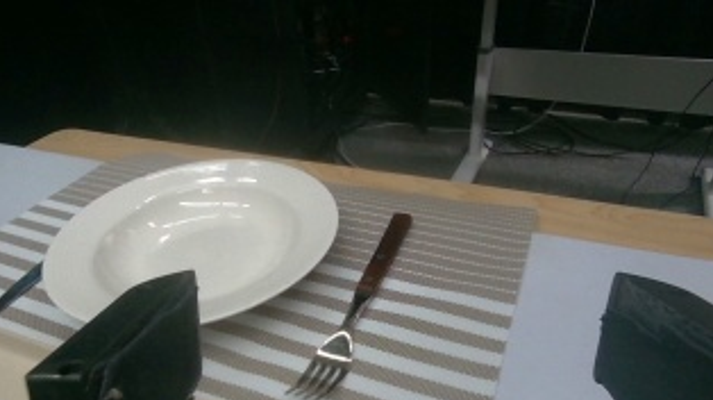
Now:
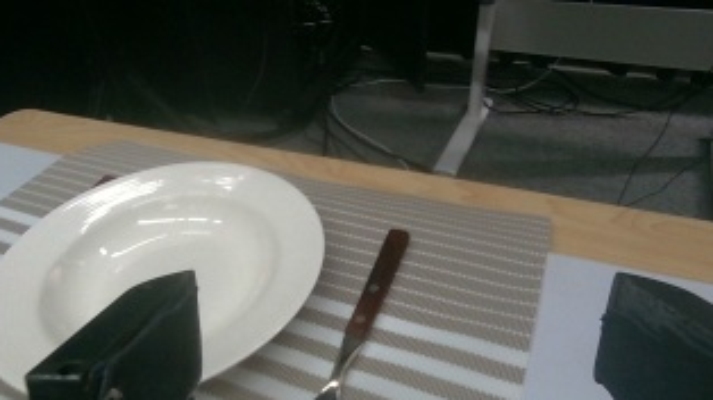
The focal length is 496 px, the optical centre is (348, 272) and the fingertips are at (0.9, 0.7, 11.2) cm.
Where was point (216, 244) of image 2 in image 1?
[245, 223]
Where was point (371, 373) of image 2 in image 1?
[378, 321]
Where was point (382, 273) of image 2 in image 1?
[388, 246]
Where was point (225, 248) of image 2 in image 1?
[253, 226]
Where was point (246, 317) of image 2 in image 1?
[271, 273]
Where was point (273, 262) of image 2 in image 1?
[293, 236]
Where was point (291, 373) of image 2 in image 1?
[309, 321]
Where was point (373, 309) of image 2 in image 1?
[380, 272]
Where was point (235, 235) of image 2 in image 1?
[261, 216]
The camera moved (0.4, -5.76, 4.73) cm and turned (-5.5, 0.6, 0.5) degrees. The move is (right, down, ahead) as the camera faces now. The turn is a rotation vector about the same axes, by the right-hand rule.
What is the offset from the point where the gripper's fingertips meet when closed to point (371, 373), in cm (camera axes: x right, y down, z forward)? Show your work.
Match in image 1: (378, 321)
Lens distortion: small
Without the rotation = (378, 321) rotated by (5.5, -0.6, -0.5) degrees = (373, 273)
Shift in y = 273 - 373 = -100 px
Pixels from centre = 273 - 272 = 1 px
Depth = (focal length * move down - pixels from centre * move ahead) / shift = (496 * (-5.76) - 1 * 4.73) / (-100) = (-2856.96 - 4.73) / (-100) = -2861.69 / (-100) = 28.6 cm
Right of the camera = (x - centre x) * depth / focal length = (371 - 348) * 28.6 / 496 = 1.3 cm
Down from the camera = (y - centre y) * depth / focal length = (373 - 272) * 28.6 / 496 = 5.8 cm
From the fingertips = (right, down, depth) - fingertips = (1.3, 5.8, 28.6) - (0.9, 0.7, 11.2) = (0.4, 5.1, 17.4) cm
Would the fingertips close on that exact spot? no
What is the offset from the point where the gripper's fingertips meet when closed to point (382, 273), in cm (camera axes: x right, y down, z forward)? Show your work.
Match in image 1: (388, 246)
Lens distortion: small
Without the rotation = (388, 246) rotated by (5.5, -0.6, -0.5) degrees = (383, 198)
Shift in y = 198 - 273 = -75 px
Pixels from centre = 198 - 272 = -74 px
Depth = (focal length * move down - pixels from centre * move ahead) / shift = (496 * (-5.76) - (-74) * 4.73) / (-75) = (-2856.96 - (-350.02)) / (-75) = -2506.94 / (-75) = 33.4 cm
Right of the camera = (x - centre x) * depth / focal length = (382 - 348) * 33.4 / 496 = 2.3 cm
Down from the camera = (y - centre y) * depth / focal length = (273 - 272) * 33.4 / 496 = 0.1 cm
From the fingertips = (right, down, depth) - fingertips = (2.3, 0.1, 33.4) - (0.9, 0.7, 11.2) = (1.4, -0.6, 22.2) cm
Would the fingertips close on that exact spot? no
